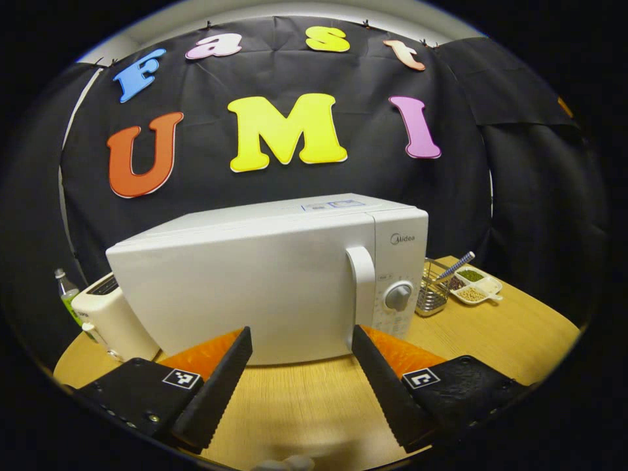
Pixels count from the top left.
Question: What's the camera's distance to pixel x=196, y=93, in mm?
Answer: From the viewpoint of this photo, pixel x=196, y=93 is 435 millimeters away.

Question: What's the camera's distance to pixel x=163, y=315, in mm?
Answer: From the viewpoint of this photo, pixel x=163, y=315 is 197 millimeters away.

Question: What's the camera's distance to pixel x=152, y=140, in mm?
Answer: From the viewpoint of this photo, pixel x=152, y=140 is 430 millimeters away.

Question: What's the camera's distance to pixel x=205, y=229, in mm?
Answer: From the viewpoint of this photo, pixel x=205, y=229 is 205 millimeters away.

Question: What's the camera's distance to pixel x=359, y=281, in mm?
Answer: From the viewpoint of this photo, pixel x=359, y=281 is 195 millimeters away.

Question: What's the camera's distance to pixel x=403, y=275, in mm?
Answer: From the viewpoint of this photo, pixel x=403, y=275 is 233 millimeters away.

